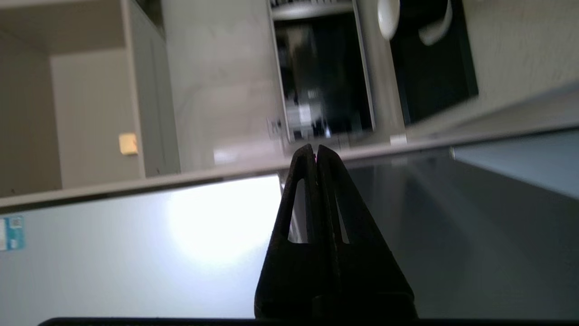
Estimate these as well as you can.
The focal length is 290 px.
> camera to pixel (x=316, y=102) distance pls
I'd say 87.6 cm.
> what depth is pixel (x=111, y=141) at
Maybe 127.4 cm.
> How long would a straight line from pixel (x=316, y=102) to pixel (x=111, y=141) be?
95.8 cm or so.
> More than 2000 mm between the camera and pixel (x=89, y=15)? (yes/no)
no
